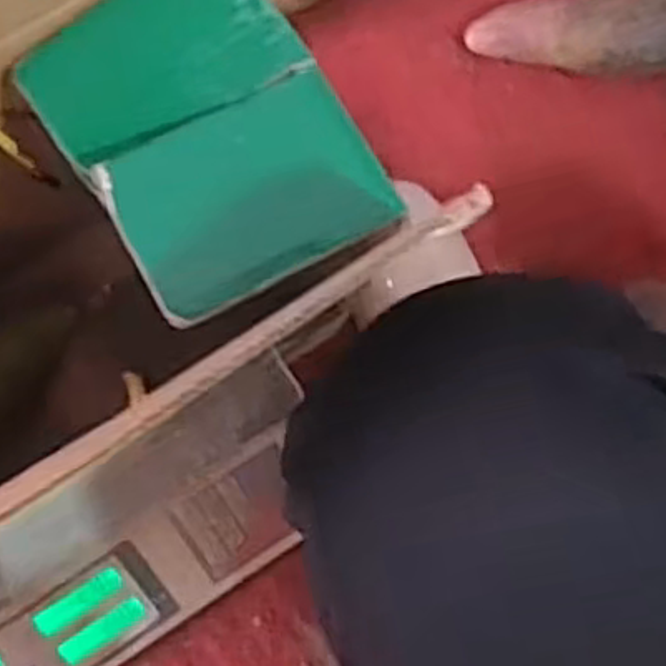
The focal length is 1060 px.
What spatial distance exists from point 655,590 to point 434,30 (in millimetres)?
546

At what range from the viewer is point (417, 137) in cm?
76.7

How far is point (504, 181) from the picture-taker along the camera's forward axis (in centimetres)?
76.1

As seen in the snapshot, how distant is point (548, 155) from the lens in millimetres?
758

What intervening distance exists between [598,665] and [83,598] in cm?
39.8

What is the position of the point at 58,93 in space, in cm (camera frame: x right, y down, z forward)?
(-9.8, -8.6, 36.6)

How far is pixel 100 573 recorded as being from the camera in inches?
25.08

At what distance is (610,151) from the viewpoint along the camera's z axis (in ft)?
2.480

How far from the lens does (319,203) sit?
36.3cm

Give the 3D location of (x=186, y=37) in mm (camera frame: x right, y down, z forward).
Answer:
(-53, -108, 376)

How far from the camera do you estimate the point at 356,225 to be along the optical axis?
364 mm

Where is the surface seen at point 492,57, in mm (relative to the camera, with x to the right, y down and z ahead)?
(114, -200, 764)

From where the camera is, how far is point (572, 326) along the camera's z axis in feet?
1.045

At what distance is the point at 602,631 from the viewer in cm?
31.7

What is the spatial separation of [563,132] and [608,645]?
0.504 m

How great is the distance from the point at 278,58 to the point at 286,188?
0.052 m

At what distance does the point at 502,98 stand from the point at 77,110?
1.514ft
